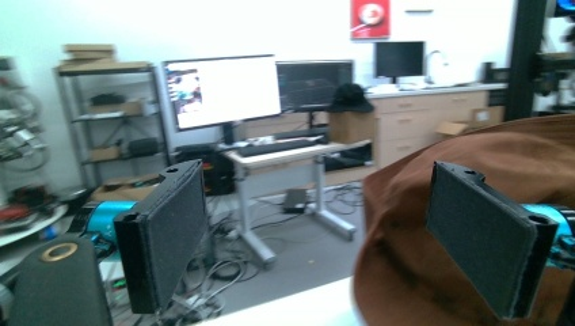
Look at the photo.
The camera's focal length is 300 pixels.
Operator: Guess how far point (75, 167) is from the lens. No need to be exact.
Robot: 2.7 m
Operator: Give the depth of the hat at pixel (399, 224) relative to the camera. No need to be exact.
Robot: 0.3 m
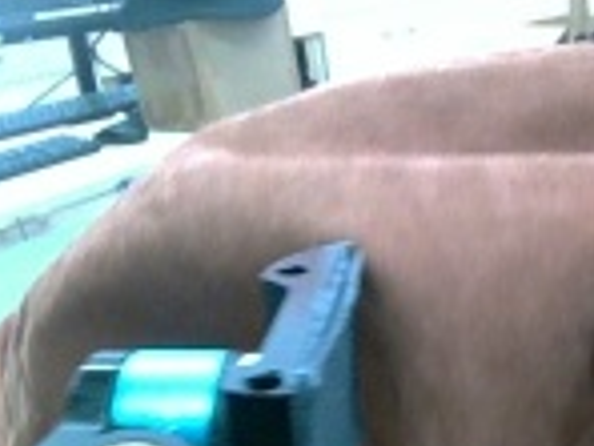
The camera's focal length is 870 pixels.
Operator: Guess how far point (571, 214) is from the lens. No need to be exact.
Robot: 0.1 m
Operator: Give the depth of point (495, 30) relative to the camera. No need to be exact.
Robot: 3.1 m
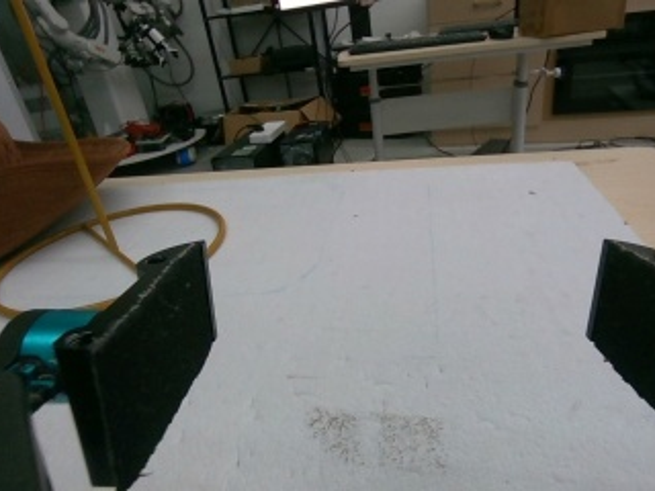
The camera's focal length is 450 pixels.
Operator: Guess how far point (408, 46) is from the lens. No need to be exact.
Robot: 1.4 m
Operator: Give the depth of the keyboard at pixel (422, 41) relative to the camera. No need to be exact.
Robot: 1.4 m
